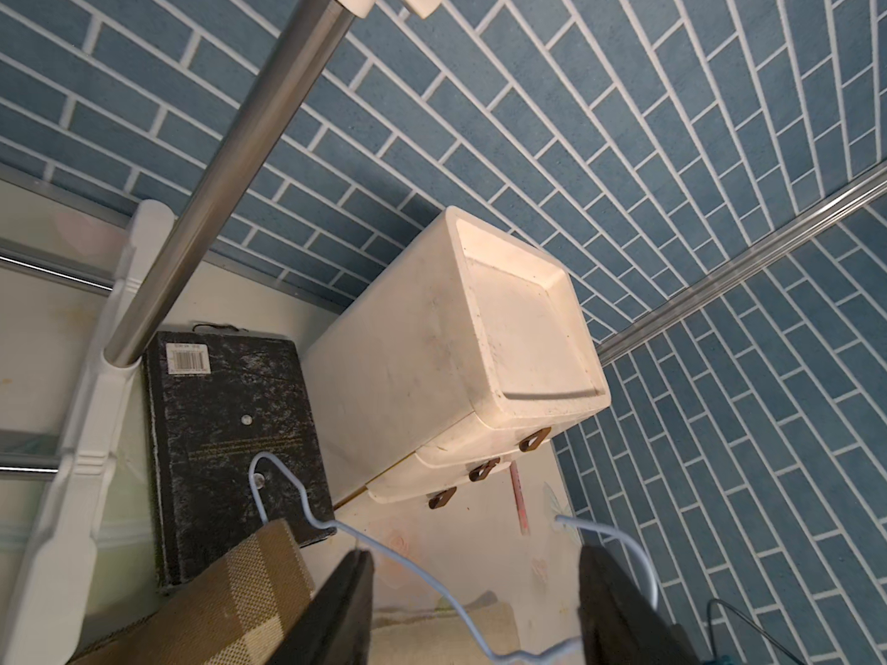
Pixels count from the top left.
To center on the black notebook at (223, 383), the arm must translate left.
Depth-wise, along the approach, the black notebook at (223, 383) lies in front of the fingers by 0.290 m.
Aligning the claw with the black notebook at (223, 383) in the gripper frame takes 0.255 m left and 0.163 m down.
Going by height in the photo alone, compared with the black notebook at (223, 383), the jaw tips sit lower.
